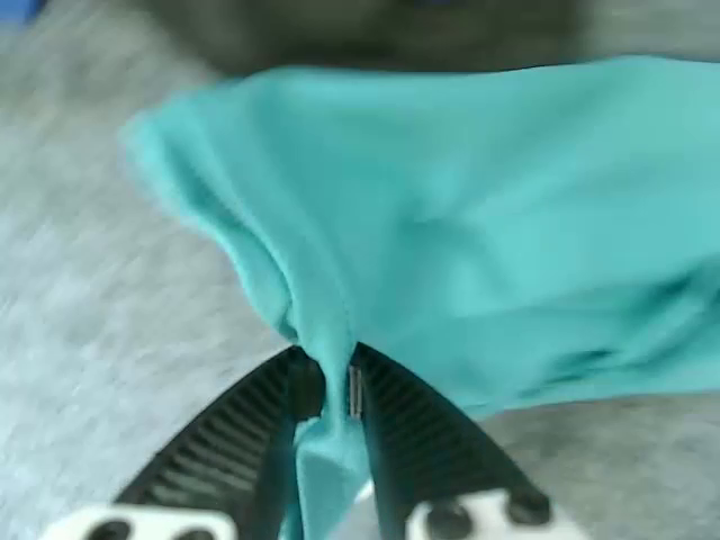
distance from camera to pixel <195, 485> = 8.4 cm.
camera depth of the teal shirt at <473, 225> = 17.6 cm.
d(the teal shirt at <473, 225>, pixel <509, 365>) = 5.3 cm.
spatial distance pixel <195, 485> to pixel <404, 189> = 11.5 cm.
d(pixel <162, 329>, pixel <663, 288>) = 19.7 cm.
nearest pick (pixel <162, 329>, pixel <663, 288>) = Pixel <663, 288>.
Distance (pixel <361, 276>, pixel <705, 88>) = 12.8 cm.
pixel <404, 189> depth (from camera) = 17.1 cm.
